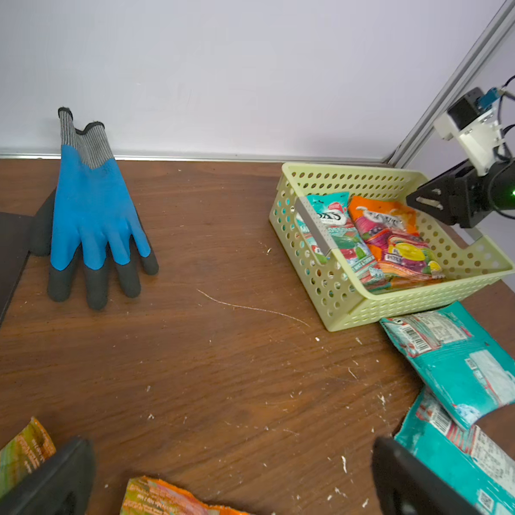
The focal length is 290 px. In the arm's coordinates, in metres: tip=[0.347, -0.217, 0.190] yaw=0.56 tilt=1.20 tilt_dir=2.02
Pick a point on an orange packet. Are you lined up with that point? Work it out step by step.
Orange packet: at (168, 497)
Spot straight below the gripper: (171, 501)
Gap right in the picture ≈ -0.002 m
Gap up in the picture ≈ 0.002 m
Picture right, in the arm's axes = (cos(yaw), sin(yaw)) = (cos(0.56), sin(0.56)) = (0.847, 0.531)
Picture up, in the arm's axes = (-sin(yaw), cos(yaw)) = (-0.531, 0.847)
Move = gap right × picture right + gap up × picture up = -0.002 × (0.847, 0.531) + 0.002 × (-0.531, 0.847) = (-0.003, 0.001) m
Target = tip + move = (0.347, -0.217) + (-0.003, 0.001) = (0.344, -0.216) m
Distance to move = √((-0.003)² + 0.001²) = 0.003 m
Lined up (within 0.02 m)? 0.003 < 0.02, so yes
